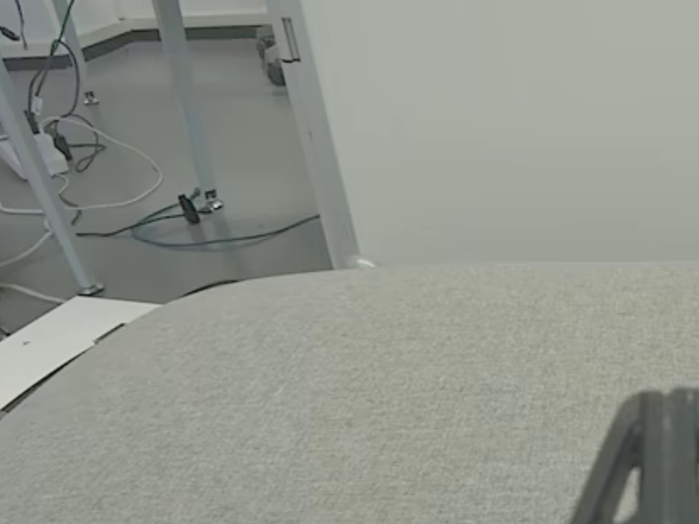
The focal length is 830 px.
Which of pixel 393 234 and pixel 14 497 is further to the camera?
pixel 393 234

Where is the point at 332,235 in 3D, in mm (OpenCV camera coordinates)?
(-13, -25, 825)

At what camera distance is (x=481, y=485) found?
30.1 cm

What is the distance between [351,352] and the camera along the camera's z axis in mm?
419

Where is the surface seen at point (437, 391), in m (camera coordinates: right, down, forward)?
(0.036, 0.055, 0.366)

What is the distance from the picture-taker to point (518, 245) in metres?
0.747

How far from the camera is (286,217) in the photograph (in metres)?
1.686

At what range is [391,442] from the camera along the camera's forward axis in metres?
0.342

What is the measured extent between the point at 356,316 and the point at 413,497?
16.6 centimetres

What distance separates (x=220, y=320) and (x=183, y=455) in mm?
135

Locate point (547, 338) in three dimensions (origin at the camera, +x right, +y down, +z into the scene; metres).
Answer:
(0.090, 0.034, 0.384)

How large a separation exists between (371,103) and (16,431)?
0.402 metres

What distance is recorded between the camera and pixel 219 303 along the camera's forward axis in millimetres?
527

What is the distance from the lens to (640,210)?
2.231 feet

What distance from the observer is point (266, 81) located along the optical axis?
266.2 cm

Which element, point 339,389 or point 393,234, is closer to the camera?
point 339,389

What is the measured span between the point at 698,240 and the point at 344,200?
32.3cm

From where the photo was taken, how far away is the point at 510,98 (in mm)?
686

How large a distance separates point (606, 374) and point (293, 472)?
0.134 m

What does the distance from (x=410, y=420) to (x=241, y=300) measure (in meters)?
0.196
